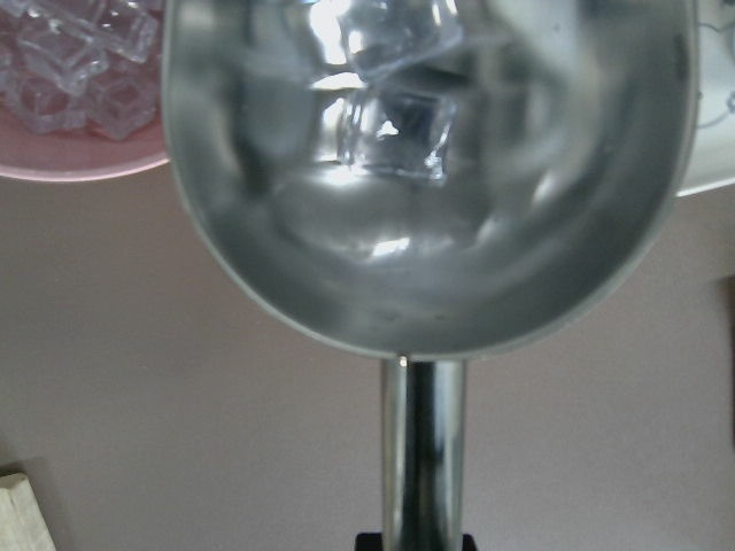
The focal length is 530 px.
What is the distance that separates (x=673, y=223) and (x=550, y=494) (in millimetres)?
169

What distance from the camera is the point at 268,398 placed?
0.293 metres

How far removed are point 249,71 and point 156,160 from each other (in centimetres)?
10.6

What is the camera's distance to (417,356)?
105 millimetres

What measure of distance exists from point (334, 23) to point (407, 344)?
7.2 cm

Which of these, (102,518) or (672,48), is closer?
(672,48)

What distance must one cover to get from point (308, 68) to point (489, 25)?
42mm

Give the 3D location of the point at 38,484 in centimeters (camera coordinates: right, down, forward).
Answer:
(-18.3, 11.7, 29.3)

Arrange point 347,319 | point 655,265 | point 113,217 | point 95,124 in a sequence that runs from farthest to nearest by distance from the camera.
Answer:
point 655,265, point 113,217, point 95,124, point 347,319

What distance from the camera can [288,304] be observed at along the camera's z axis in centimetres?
11.4

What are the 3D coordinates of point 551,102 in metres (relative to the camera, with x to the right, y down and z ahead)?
(0.041, -0.039, 0.120)

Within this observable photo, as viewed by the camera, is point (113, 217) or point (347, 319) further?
point (113, 217)

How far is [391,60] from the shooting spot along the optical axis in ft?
0.389

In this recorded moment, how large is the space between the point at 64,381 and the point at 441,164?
25.7cm

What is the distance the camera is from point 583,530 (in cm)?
31.6

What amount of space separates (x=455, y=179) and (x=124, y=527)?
0.290 metres

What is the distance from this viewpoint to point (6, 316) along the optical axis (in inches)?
10.94

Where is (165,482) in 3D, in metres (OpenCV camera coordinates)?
(-0.113, 0.117, 0.297)

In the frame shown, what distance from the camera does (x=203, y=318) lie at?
0.930 feet

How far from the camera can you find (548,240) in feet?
0.389

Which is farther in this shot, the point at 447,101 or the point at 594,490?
the point at 594,490

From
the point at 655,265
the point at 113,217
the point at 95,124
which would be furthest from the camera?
the point at 655,265

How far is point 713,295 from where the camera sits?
0.977 ft
